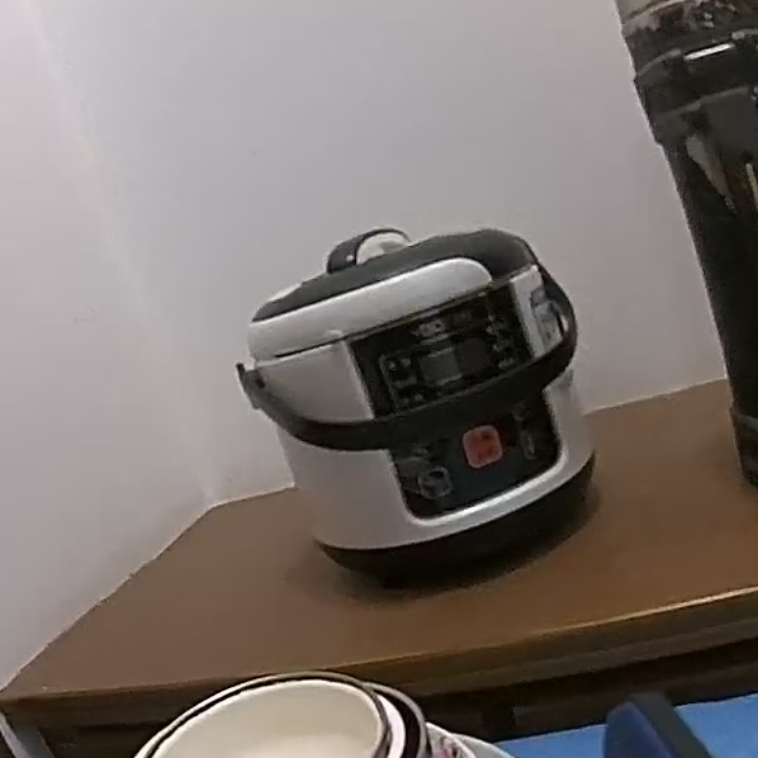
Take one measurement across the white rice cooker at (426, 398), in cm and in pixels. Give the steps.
Actual span ≈ 22.1 cm
Edge pixels: (364, 233), (487, 558)
Span in pixels = √((487 − 364)² + (558 − 233)²) = 347 px
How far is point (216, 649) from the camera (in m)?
0.522
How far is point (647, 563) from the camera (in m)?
0.408
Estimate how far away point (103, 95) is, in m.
0.794
